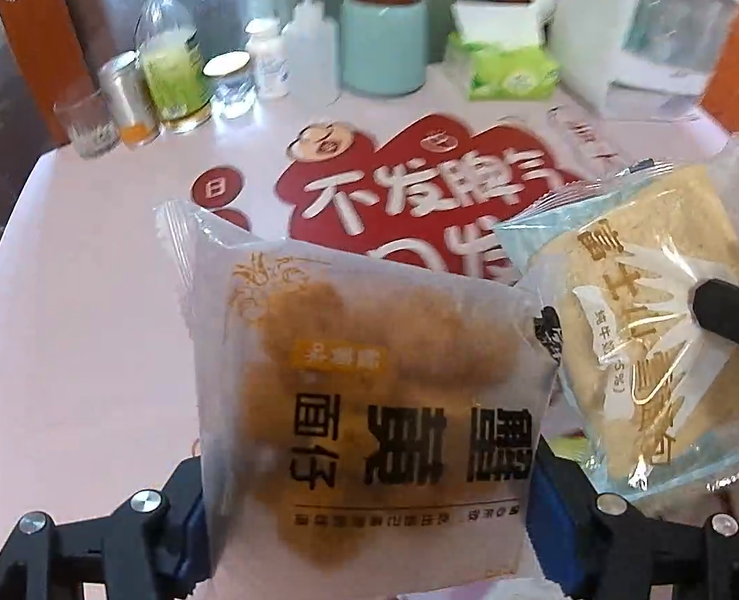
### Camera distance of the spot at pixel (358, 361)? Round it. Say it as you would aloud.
eight centimetres

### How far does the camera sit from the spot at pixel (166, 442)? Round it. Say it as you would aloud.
twenty-six centimetres

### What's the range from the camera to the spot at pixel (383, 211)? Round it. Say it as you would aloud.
thirty-seven centimetres

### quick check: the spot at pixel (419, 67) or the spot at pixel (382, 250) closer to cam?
the spot at pixel (382, 250)

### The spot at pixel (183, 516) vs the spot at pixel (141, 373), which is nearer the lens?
the spot at pixel (183, 516)

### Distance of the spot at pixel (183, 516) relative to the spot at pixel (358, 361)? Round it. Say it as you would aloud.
five centimetres

